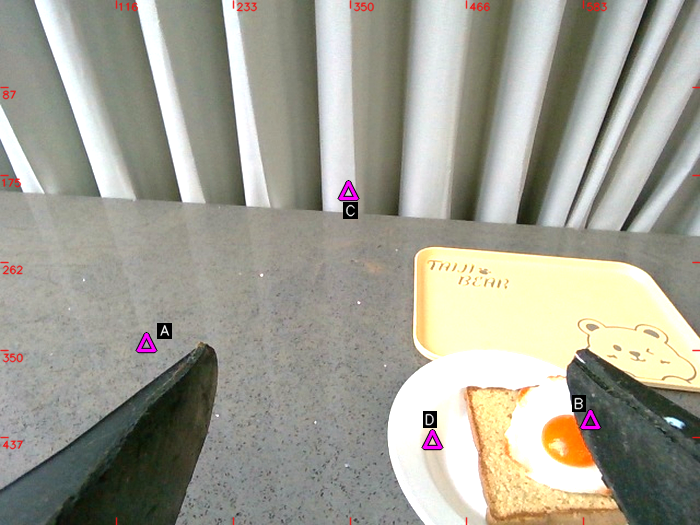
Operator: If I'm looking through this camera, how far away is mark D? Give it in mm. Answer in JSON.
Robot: {"estimate_mm": 353}
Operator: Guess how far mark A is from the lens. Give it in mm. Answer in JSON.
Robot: {"estimate_mm": 460}
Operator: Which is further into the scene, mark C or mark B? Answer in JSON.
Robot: {"estimate": "mark C"}
